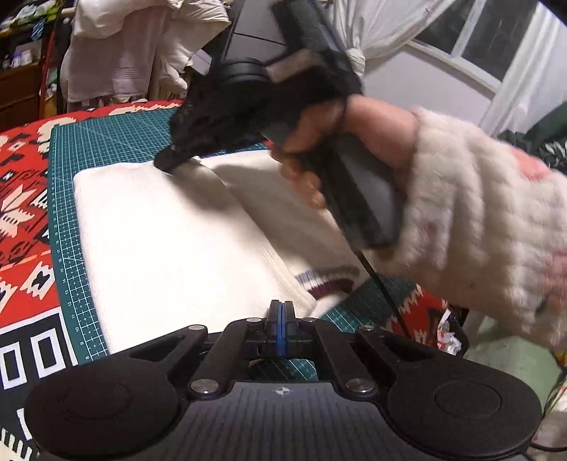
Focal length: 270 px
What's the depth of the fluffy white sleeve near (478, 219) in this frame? It's roughly 0.115 metres from the lens.
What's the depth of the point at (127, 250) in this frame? It's roughly 0.154 metres from the lens.
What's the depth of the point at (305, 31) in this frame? It's roughly 0.112 metres from the lens.
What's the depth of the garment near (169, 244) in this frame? It's roughly 0.171 metres from the lens.
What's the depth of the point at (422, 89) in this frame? It's roughly 1.059 metres from the lens.
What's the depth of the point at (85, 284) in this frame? It's roughly 0.145 metres from the lens.
